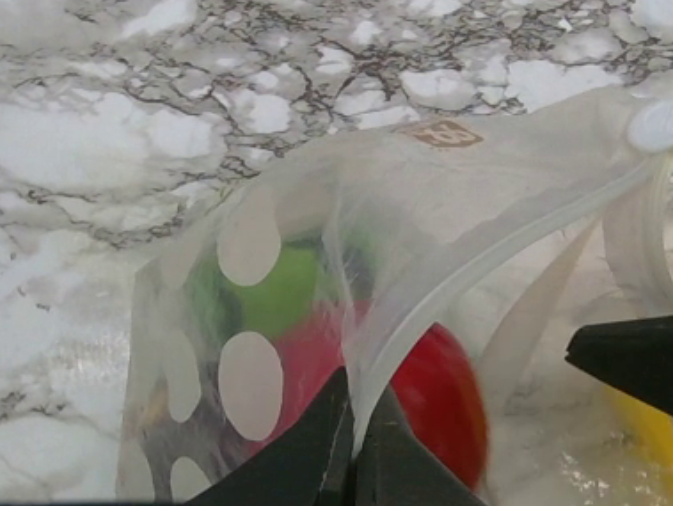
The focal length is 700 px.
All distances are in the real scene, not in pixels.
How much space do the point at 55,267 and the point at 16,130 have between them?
2.76 inches

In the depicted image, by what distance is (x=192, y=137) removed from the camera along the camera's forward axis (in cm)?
35.9

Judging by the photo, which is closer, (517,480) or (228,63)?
(517,480)

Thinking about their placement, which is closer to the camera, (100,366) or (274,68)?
(100,366)

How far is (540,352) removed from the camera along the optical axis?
350 mm

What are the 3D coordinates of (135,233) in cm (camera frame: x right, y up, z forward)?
(-9.7, 0.9, 34.7)

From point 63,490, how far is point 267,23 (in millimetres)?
251

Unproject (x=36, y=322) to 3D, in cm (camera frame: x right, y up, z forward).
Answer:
(-14.1, -3.3, 33.6)

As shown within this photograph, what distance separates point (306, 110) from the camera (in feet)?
1.201

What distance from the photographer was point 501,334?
1.149 ft

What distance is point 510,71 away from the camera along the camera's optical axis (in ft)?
1.244

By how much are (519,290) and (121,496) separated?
0.714 ft

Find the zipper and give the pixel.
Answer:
[665,125]

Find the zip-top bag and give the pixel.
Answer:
(419,203)

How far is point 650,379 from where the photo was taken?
182 mm

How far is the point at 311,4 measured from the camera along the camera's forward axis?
1.239 ft

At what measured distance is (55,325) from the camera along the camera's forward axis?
0.336 meters

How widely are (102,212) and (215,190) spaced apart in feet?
0.181

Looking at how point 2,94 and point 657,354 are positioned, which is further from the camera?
point 2,94
